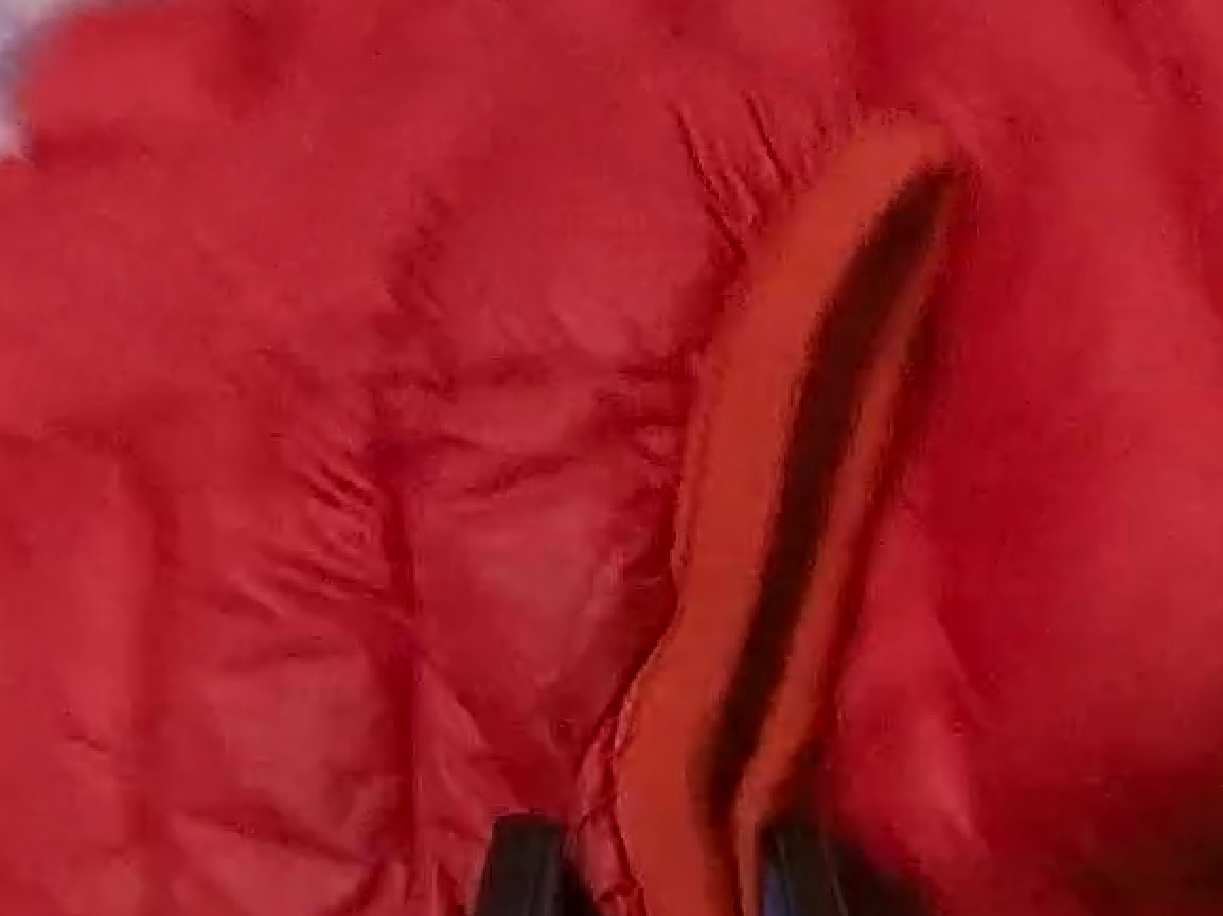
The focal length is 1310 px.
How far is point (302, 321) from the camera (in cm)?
17.2
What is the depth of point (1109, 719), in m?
0.110
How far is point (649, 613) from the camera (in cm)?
13.2
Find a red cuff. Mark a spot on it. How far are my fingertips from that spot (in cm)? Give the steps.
Where the fingertips would meet: pixel (665, 893), depth: about 12.9 cm
Red cuff: pixel (791, 560), depth: about 12.9 cm
Ahead = object depth - fingertip depth = 12.9 - 12.9 = 0.0 cm
Right of the fingertips: about 1.2 cm
Down from the fingertips: about -3.4 cm
Straight-line distance = sqrt(ahead^2 + right^2 + down^2) = sqrt(0.0^2 + 1.2^2 + (-3.4)^2) = 3.6 cm
